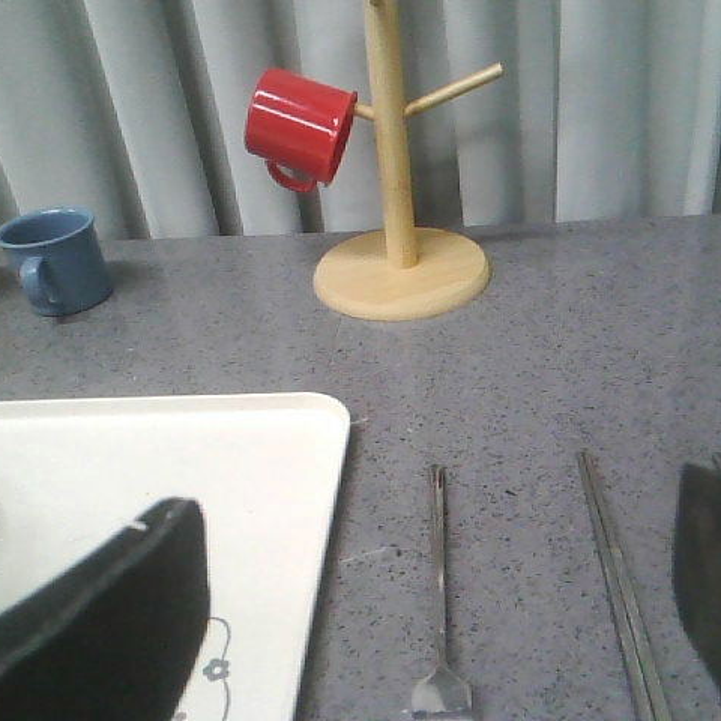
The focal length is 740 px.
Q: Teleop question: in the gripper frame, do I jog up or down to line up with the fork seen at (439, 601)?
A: Shift down.
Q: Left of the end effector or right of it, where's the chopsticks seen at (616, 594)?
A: Right, judging by the image.
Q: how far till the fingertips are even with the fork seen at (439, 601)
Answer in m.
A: The fork seen at (439, 601): 0.190 m.
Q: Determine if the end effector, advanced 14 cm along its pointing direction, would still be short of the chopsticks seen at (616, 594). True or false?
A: True
